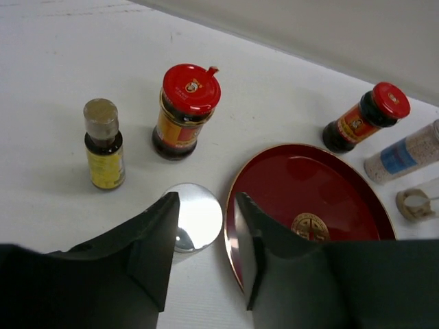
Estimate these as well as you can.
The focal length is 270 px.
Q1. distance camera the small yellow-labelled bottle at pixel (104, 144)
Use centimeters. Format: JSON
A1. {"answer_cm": 25.9}

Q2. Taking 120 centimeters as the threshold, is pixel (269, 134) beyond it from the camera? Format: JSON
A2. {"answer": false}

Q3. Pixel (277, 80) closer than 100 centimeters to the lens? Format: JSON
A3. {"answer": true}

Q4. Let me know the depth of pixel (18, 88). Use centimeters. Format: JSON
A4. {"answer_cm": 37.2}

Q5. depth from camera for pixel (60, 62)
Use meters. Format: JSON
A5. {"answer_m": 0.409}

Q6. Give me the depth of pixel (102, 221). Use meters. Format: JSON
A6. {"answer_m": 0.336}

